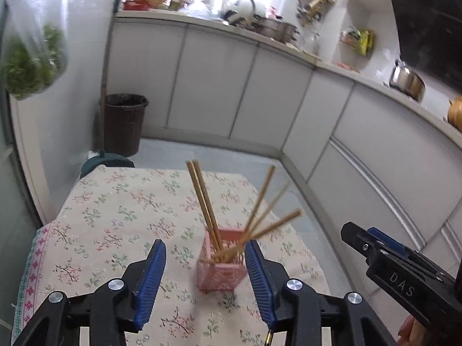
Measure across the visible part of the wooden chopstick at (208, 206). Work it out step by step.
Physical span ≈ 15.2 cm
Edges: (194, 159), (221, 249)
Span in the image = √((221 − 194)² + (249 − 159)²) = 94 px
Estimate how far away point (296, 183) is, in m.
1.28
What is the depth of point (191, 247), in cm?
41.6
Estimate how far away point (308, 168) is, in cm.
112.0
